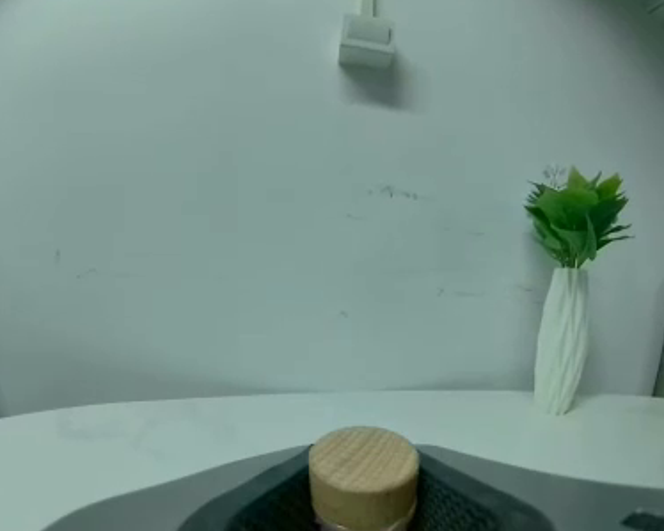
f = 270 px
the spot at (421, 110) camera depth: 16.5 inches
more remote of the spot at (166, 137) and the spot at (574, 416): the spot at (166, 137)
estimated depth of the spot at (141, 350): 14.5 inches
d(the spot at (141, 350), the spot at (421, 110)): 23.5 inches
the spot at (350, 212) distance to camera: 15.8 inches
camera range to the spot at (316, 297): 15.4 inches
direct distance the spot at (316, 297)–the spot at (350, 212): 5.4 inches
